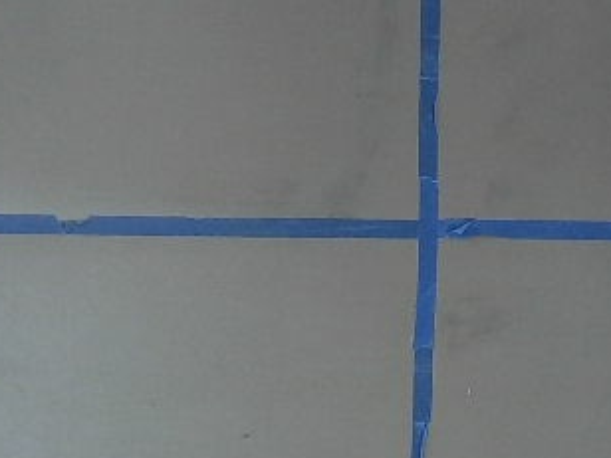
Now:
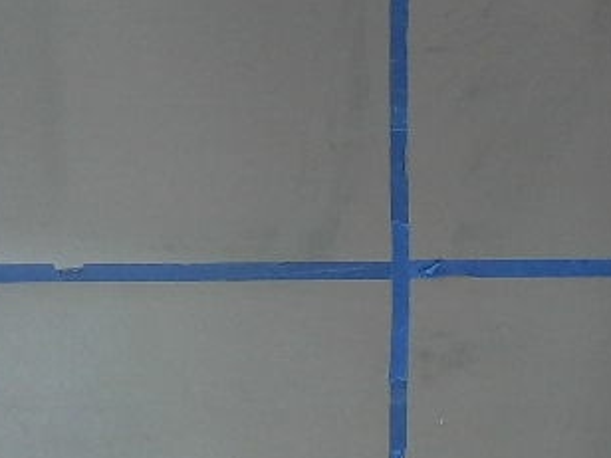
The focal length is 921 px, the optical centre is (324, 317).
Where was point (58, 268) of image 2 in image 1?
[61, 220]
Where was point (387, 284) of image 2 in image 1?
[414, 244]
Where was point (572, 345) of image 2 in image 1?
[608, 313]
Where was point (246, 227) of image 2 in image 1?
[264, 179]
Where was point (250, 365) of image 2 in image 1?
[266, 329]
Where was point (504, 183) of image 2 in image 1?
[540, 138]
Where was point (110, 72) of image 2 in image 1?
[121, 9]
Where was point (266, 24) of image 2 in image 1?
out of view
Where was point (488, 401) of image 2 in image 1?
[518, 371]
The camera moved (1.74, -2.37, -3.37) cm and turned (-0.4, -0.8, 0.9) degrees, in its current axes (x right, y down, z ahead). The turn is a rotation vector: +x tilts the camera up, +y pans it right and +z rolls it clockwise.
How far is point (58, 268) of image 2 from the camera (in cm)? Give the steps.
Match in image 1: (61, 220)
Lens distortion: small
Without the rotation = (61, 220) rotated by (0.4, 0.8, -0.9) degrees = (73, 218)
Shift in y = 218 − 268 = -50 px
Pixels from centre = 218 − 317 = -99 px
Depth = (focal length × move down − pixels from centre × move ahead) / shift = (921 × (-2.37) − (-99) × (-3.37)) / (-50) = (-2182.77 − 333.63) / (-50) = -2516.4 / (-50) = 50.3 cm
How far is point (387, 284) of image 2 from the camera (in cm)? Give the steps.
Match in image 1: (414, 244)
Lens distortion: small
Without the rotation = (414, 244) rotated by (0.4, 0.8, -0.9) degrees = (426, 236)
Shift in y = 236 − 284 = -48 px
Pixels from centre = 236 − 317 = -81 px
Depth = (focal length × move down − pixels from centre × move ahead) / shift = (921 × (-2.37) − (-81) × (-3.37)) / (-48) = (-2182.77 − 272.97) / (-48) = -2455.74 / (-48) = 51.2 cm
